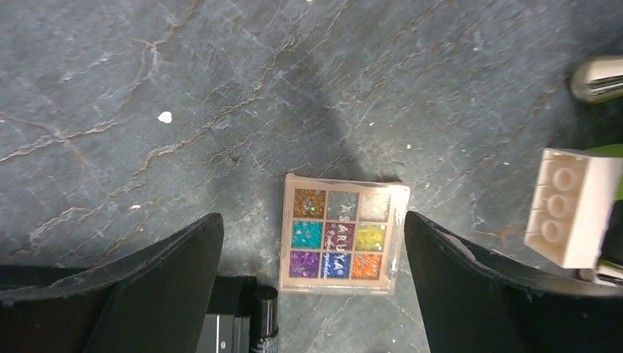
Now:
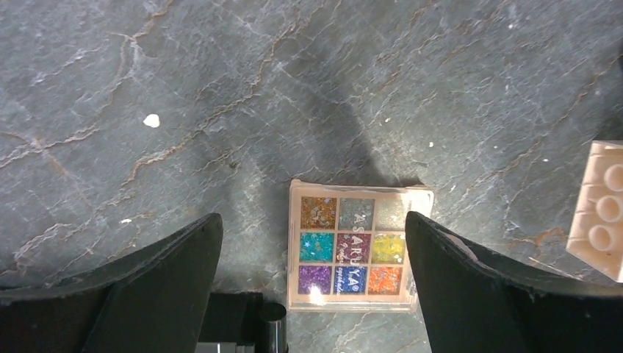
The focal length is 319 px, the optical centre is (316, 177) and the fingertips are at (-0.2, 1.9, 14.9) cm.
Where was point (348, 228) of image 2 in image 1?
[335, 217]
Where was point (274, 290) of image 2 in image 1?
[267, 275]
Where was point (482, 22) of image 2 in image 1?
[452, 44]
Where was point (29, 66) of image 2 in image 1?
[59, 65]
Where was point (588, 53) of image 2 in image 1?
[539, 74]
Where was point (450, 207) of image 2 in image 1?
[425, 202]
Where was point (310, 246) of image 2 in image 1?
[301, 234]
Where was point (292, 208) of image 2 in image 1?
[286, 199]
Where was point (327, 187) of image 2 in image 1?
[318, 180]
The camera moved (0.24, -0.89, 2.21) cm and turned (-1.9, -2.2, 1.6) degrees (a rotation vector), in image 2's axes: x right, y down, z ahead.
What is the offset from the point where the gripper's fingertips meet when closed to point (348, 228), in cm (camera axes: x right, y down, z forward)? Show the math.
In image 1: (335, 217)
Lens distortion: small
Corrected for the turn = (335, 217) rotated by (1.9, 2.2, -1.6) degrees = (348, 206)
Disparity in y = 206 - 228 = -22 px
Pixels from centre = 206 - 177 = 29 px
Depth = (focal length * move down - pixels from centre * move ahead) / disparity = (319 * (-0.89) - 29 * 2.21) / (-22) = (-283.91 - 64.09) / (-22) = -348 / (-22) = 15.8 cm
Right of the camera = (x - centre x) * depth / focal length = (348 - 316) * 15.8 / 319 = 1.6 cm
Down from the camera = (y - centre y) * depth / focal length = (228 - 177) * 15.8 / 319 = 2.5 cm
From the fingertips = (right, down, depth) - fingertips = (1.6, 2.5, 15.8) - (-0.2, 1.9, 14.9) = (1.8, 0.6, 0.9) cm
Between the fingers? maybe
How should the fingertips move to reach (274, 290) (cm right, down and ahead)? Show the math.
In image 1: (267, 275)
Lens distortion: small
Corrected for the turn = (267, 275) rotated by (1.9, 2.2, -1.6) degrees = (282, 264)
Disparity in y = 264 - 290 = -26 px
Pixels from centre = 264 - 177 = 87 px
Depth = (focal length * move down - pixels from centre * move ahead) / disparity = (319 * (-0.89) - 87 * 2.21) / (-26) = (-283.91 - 192.27) / (-26) = -476.18 / (-26) = 18.3 cm
Right of the camera = (x - centre x) * depth / focal length = (274 - 316) * 18.3 / 319 = -2.4 cm
Down from the camera = (y - centre y) * depth / focal length = (290 - 177) * 18.3 / 319 = 6.5 cm
From the fingertips = (right, down, depth) - fingertips = (-2.4, 6.5, 18.3) - (-0.2, 1.9, 14.9) = (-2.2, 4.6, 3.4) cm
Between the fingers? no
